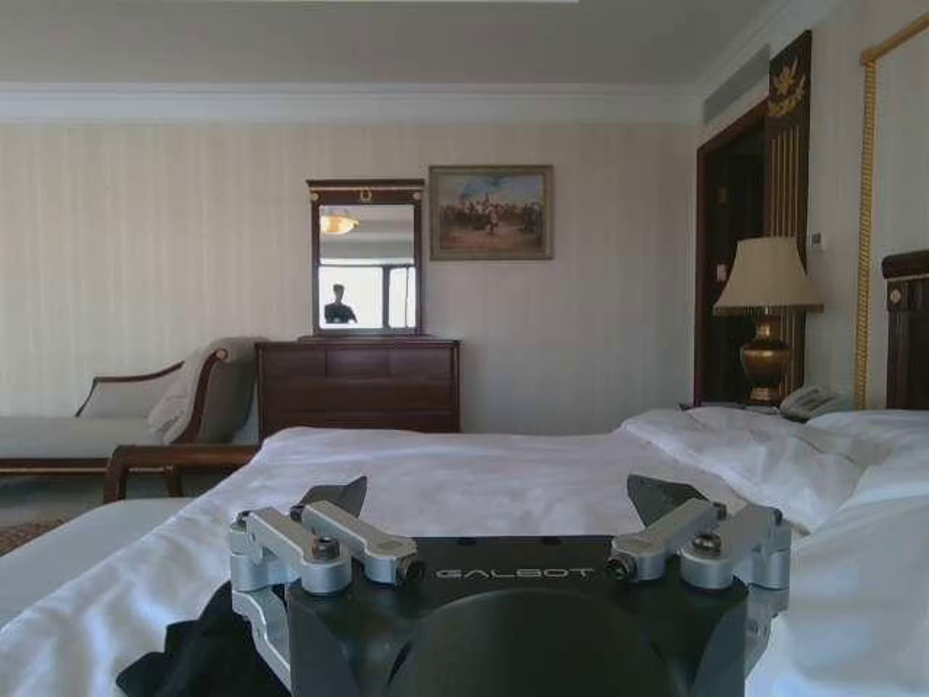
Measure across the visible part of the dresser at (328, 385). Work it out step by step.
True span ≈ 113.2 cm
Opposite edges: (257, 388), (457, 382)
Apparent span = √((457 − 257)² + (388 − 382)²) = 200 px
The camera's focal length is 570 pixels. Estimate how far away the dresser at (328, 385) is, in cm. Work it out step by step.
Distance from the camera = focal length × true span / apparent span = 570 × 113.2 / 200 = 322.6 cm
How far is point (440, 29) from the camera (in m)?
2.93
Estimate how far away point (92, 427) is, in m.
3.14
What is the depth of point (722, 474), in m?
1.19
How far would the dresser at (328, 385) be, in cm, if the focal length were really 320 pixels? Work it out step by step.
Distance from the camera = focal length × true span / apparent span = 320 × 113.2 / 200 = 181.1 cm
